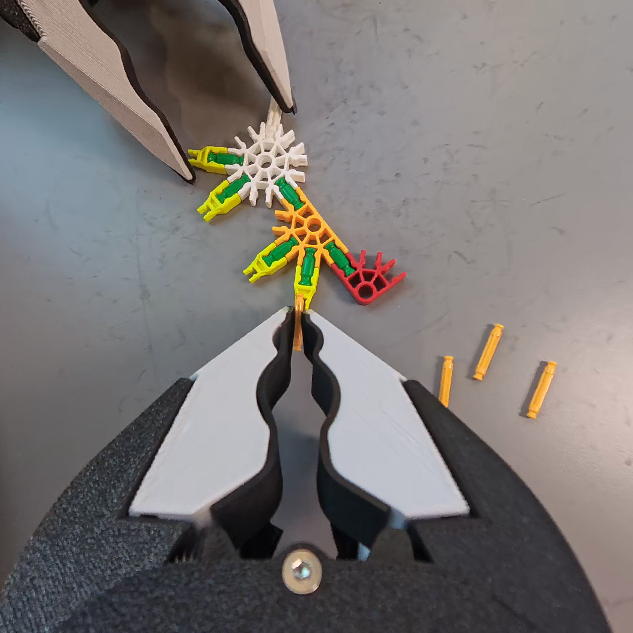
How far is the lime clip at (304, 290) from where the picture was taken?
Roughly 6.2 inches.
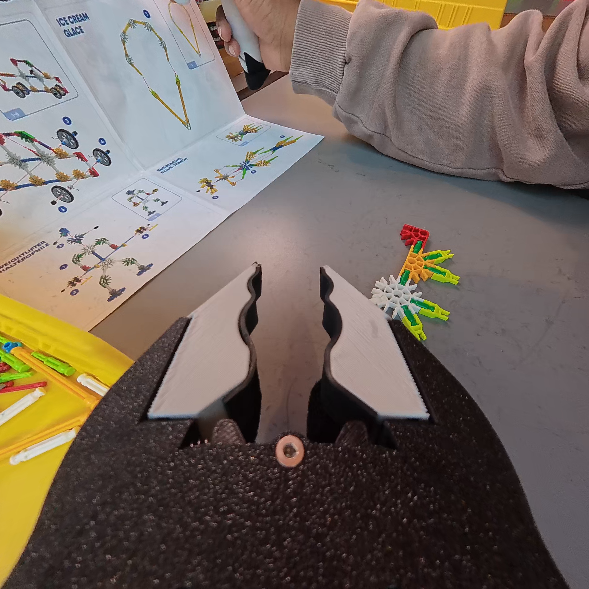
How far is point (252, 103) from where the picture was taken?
Roughly 16.3 inches.
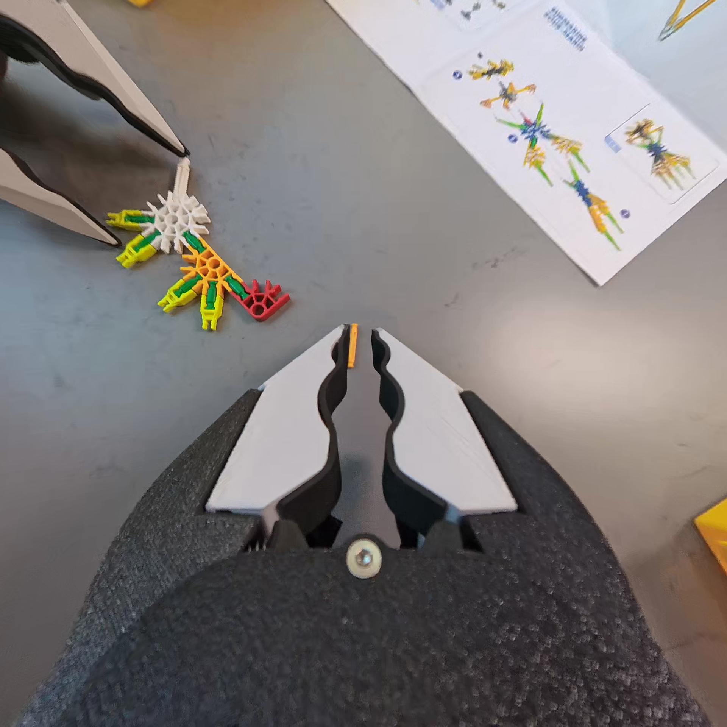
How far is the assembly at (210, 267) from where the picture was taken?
Roughly 6.9 inches.
